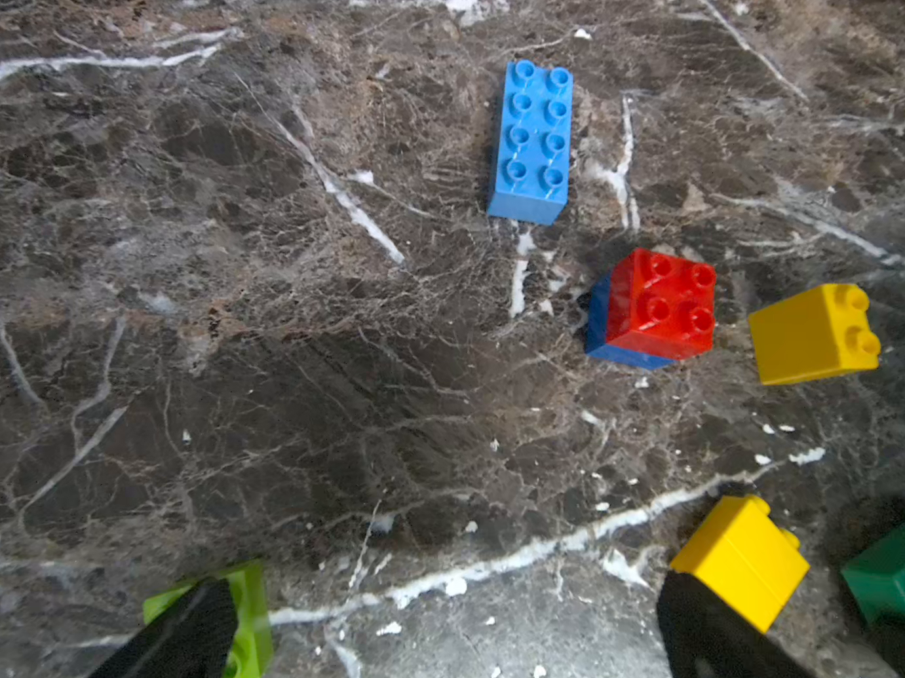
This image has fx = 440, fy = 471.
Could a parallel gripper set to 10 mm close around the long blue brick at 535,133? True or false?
False.
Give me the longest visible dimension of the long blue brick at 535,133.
Approximately 67 mm.
